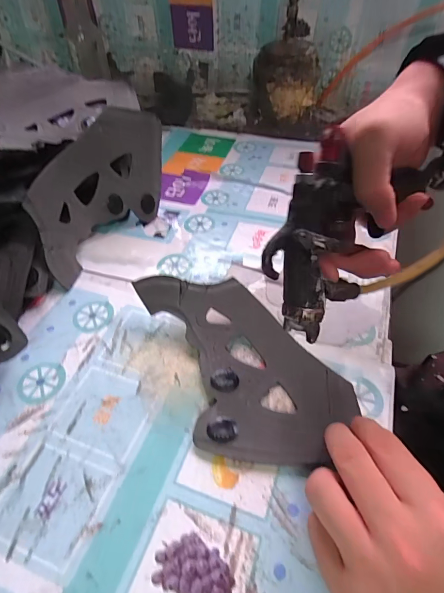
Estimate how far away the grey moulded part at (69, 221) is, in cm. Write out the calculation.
Edge pixels: (42, 247), (161, 130)
Physical size ≈ 19.1 cm
Size in pixels = sqrt((161 - 42)^2 + (247 - 130)^2) = 167 px
Focal length ≈ 360 px
Distance = focal length * physical size / size in pixels = 360 * 19.1 / 167 = 41.2 cm
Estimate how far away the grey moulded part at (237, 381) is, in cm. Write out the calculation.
Edge pixels: (133, 282), (329, 463)
Physical size ≈ 23.1 cm
Size in pixels = sqrt((329 - 133)^2 + (463 - 282)^2) = 267 px
Distance = focal length * physical size / size in pixels = 360 * 23.1 / 267 = 31.1 cm
